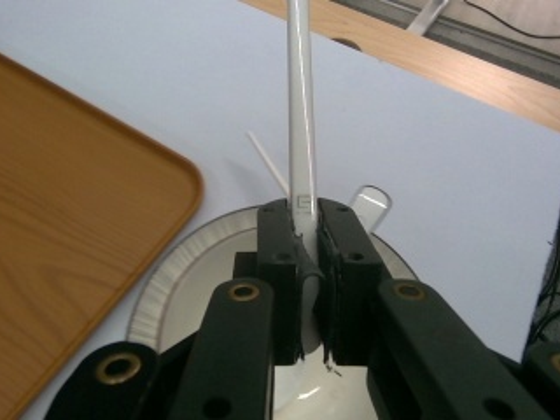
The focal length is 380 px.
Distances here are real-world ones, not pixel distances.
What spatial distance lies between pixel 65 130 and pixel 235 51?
0.182m

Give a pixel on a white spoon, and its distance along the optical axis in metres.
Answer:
[371, 200], 0.196 metres

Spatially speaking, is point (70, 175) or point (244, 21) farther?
point (244, 21)

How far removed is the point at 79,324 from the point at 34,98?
22.1 centimetres

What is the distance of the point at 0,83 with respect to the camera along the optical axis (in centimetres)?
34.3

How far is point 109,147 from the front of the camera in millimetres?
311

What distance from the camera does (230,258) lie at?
200mm

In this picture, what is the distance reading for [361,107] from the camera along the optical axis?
0.360m

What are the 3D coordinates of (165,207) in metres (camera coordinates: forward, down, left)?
(0.285, -0.002, 0.087)

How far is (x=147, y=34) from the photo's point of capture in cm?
39.8

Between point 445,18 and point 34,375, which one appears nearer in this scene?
point 34,375

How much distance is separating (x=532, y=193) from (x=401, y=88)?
5.93 inches

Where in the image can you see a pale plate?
[172, 289]

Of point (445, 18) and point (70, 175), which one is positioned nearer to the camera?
point (70, 175)

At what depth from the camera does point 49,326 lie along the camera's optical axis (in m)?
0.234

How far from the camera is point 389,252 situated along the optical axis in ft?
0.817

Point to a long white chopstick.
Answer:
[300,123]

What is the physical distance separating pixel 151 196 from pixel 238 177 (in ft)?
0.229

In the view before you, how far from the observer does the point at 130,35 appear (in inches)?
15.56

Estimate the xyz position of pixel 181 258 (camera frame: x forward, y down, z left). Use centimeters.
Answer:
(24.1, 3.1, 6.3)
